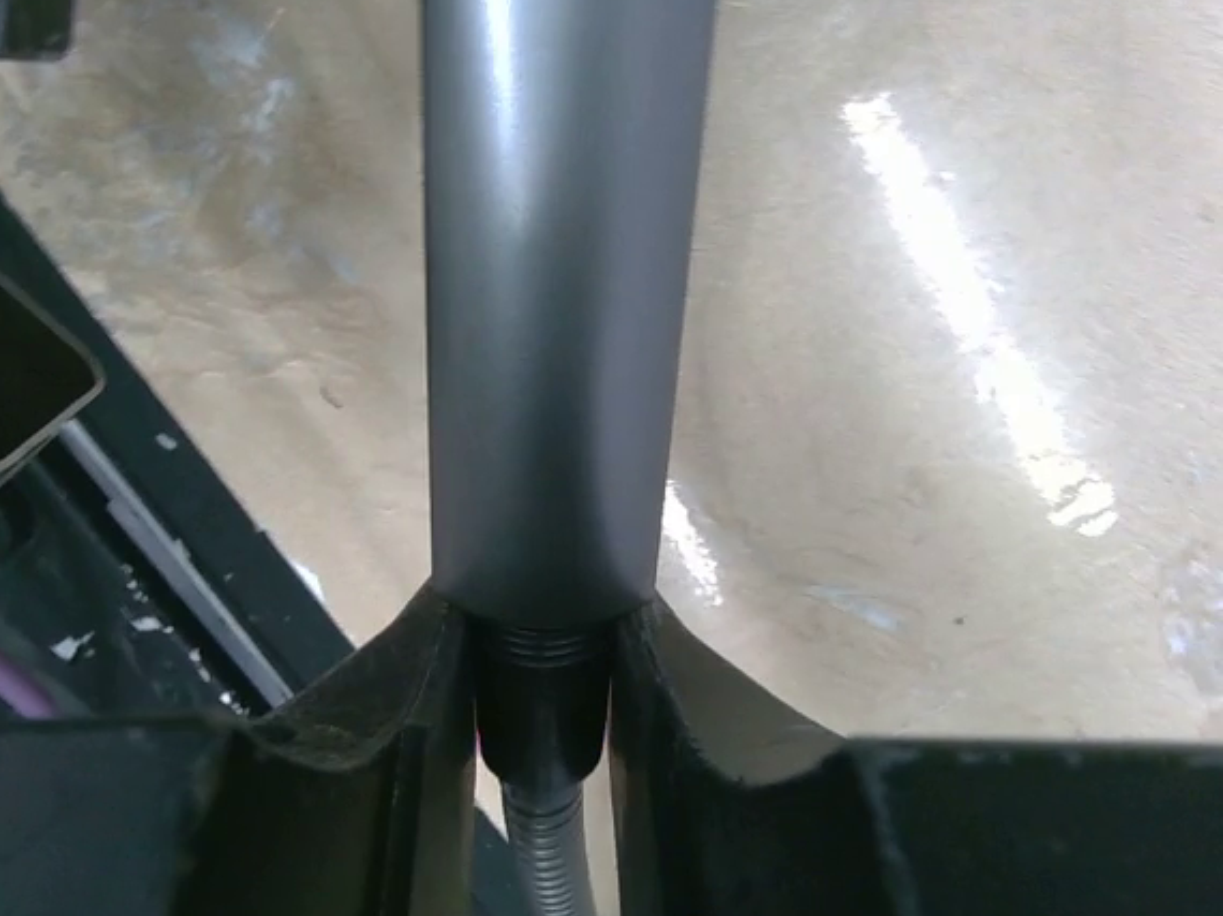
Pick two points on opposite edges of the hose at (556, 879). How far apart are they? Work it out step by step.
Physical size ≈ 1.0 cm
Edges: (523, 885), (589, 875)
Size in the image = √((589 - 523)² + (885 - 875)²) = 67 px
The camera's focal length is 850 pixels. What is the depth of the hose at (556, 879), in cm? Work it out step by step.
Distance from the camera = focal length × physical size / size in the image = 850 × 1.0 / 67 = 12.7 cm
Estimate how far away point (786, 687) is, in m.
0.207
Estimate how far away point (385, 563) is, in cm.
21.5
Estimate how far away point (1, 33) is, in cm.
10.0
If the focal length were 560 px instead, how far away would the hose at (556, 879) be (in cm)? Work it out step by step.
Distance from the camera = focal length × physical size / size in the image = 560 × 1.0 / 67 = 8.4 cm
